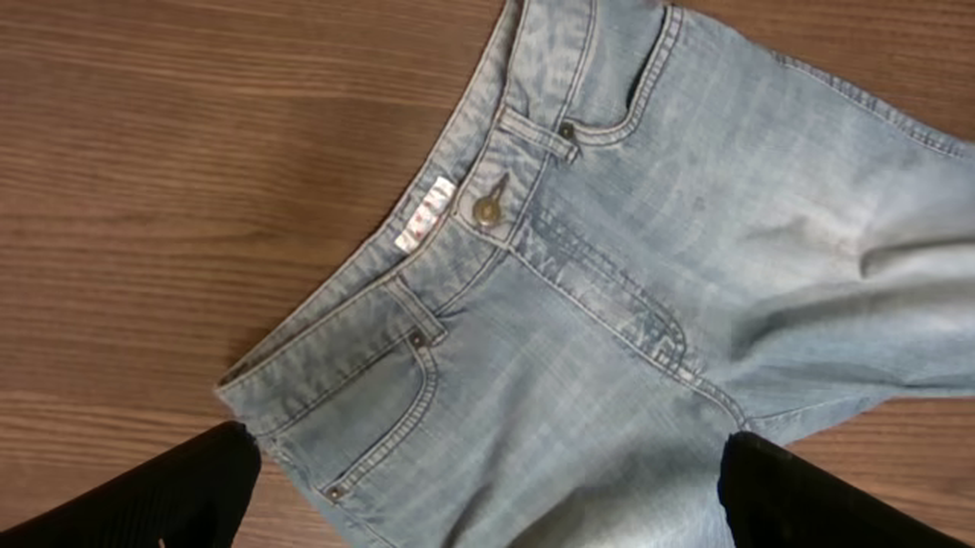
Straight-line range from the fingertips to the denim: 28.2 cm.
